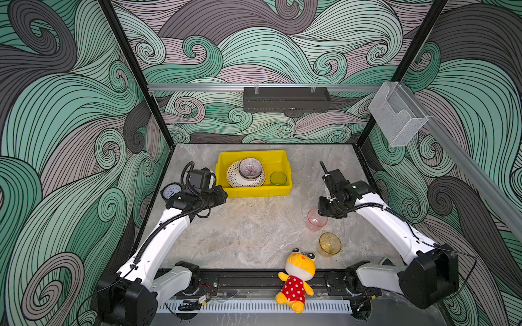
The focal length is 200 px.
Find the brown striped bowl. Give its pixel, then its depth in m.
(249, 168), 1.025 m
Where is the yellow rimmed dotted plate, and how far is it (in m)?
(234, 178), 1.027 m
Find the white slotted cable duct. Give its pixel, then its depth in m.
(332, 306), 0.710 m
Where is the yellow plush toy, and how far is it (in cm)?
(300, 268), 72.1 cm
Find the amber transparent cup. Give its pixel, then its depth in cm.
(330, 245), 83.5 cm
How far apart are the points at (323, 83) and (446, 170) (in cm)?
60.6
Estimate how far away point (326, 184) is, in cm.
68.4
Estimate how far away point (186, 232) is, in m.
0.88
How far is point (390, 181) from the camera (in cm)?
99.9
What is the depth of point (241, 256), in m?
0.82
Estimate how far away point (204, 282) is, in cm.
74.9
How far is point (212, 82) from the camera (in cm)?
96.3
